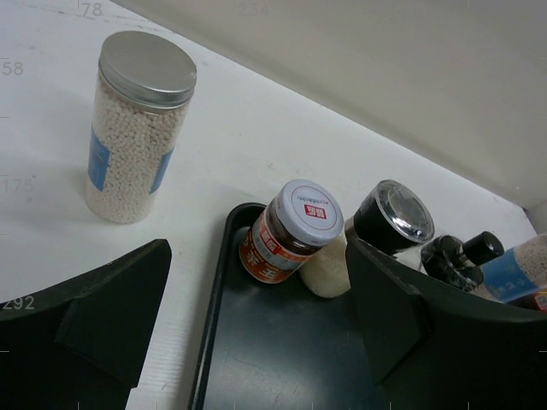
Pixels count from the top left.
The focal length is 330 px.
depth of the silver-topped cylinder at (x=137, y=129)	21.3 cm.
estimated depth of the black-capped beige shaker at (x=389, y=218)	26.1 cm.
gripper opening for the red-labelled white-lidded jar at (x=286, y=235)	5.8 cm.
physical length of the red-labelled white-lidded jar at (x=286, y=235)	10.6 cm.
